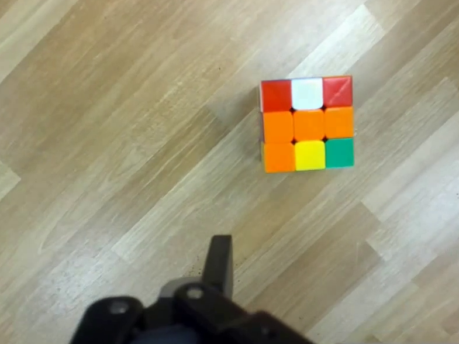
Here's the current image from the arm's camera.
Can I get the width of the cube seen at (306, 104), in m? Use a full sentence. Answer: The cube seen at (306, 104) is roughly 0.056 metres across.
